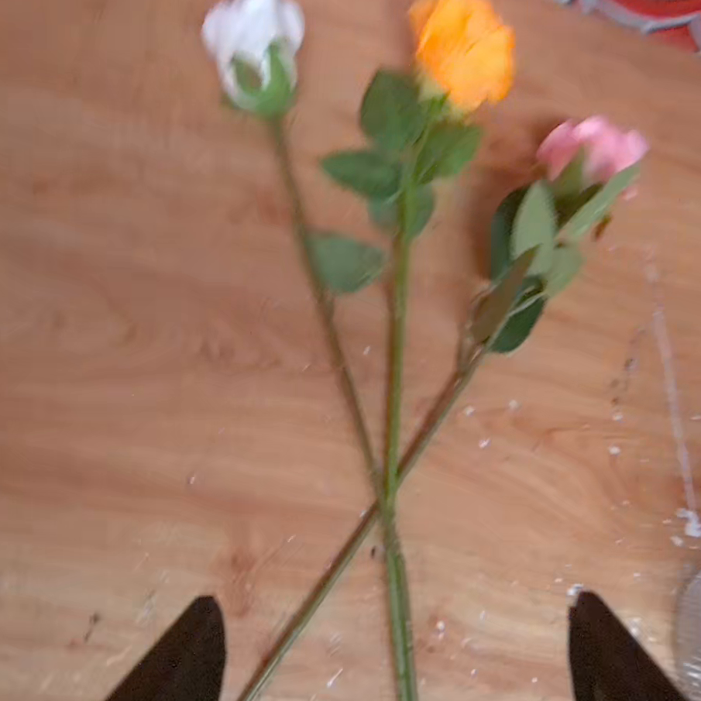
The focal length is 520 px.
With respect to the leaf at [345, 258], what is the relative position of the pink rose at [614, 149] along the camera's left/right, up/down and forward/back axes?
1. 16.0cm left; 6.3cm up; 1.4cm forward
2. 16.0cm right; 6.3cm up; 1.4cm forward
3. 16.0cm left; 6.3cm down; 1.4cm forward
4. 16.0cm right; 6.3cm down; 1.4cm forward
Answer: 2.
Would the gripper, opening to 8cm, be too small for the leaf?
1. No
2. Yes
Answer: 1.
